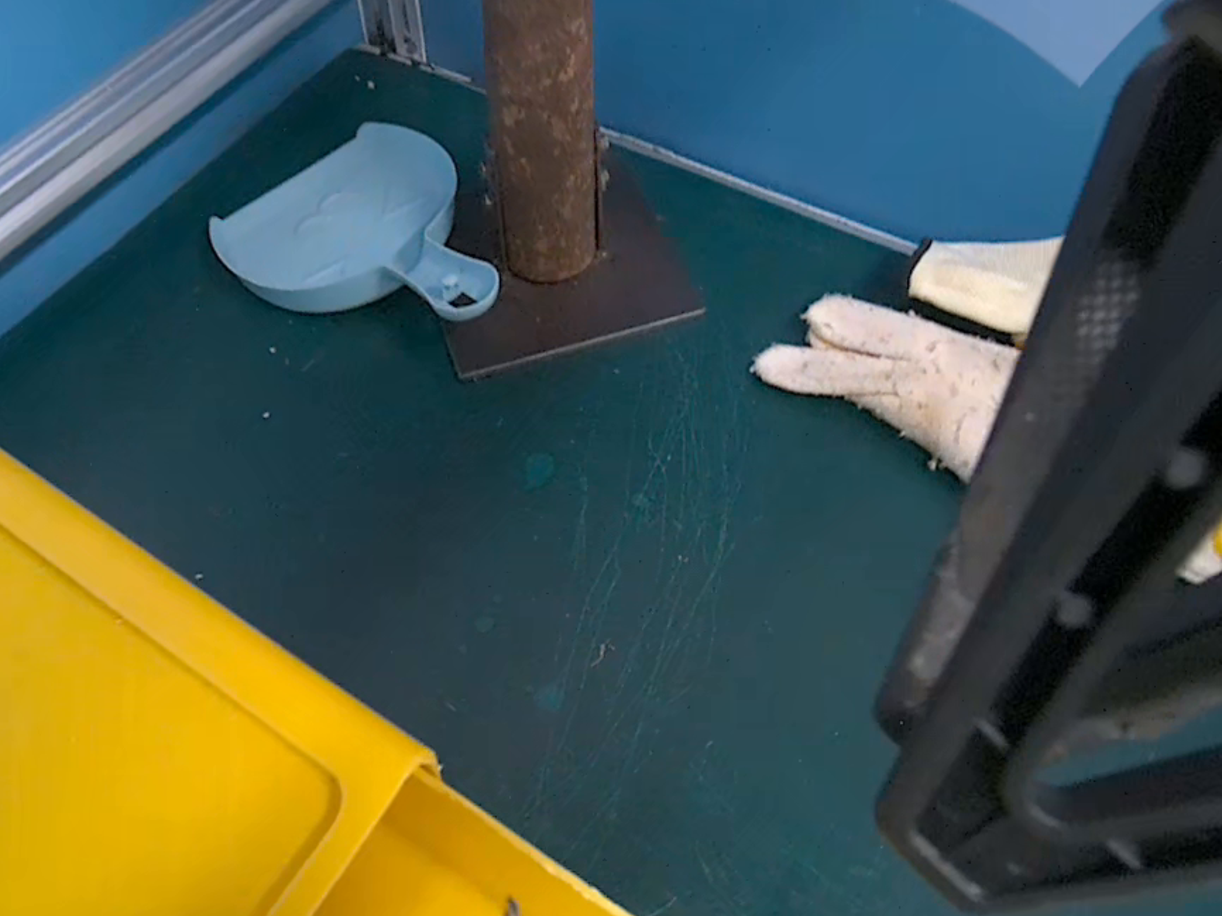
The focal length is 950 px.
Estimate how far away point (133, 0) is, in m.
0.519
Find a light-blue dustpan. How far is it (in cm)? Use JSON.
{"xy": [342, 233], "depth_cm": 53.9}
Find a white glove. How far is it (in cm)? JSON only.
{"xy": [924, 374], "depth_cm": 46.1}
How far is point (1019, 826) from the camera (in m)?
0.085
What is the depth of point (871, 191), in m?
0.593
